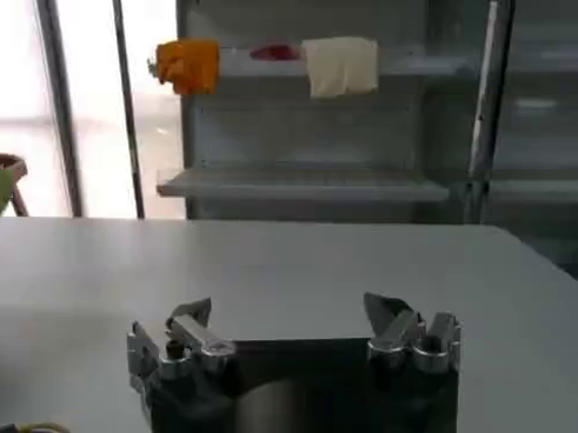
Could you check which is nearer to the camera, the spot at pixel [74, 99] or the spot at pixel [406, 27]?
spot at pixel [406, 27]
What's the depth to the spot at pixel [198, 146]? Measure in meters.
1.57
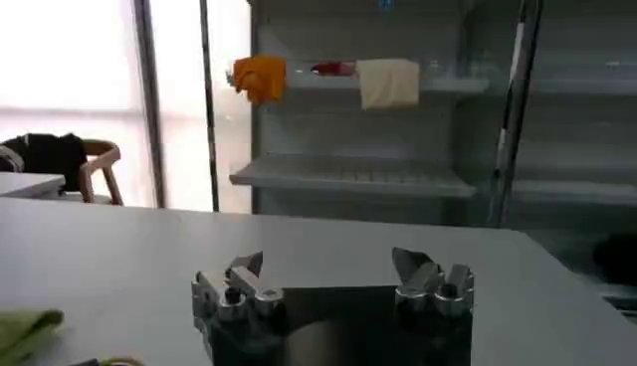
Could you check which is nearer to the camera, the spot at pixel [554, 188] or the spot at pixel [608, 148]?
spot at pixel [554, 188]
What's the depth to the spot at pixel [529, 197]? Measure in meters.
1.16
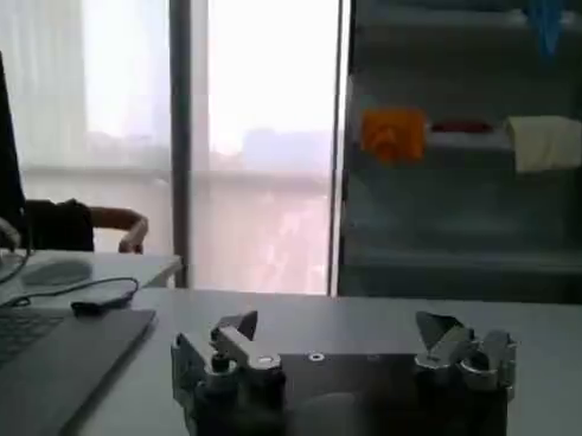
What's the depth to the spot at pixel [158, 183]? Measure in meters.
1.84
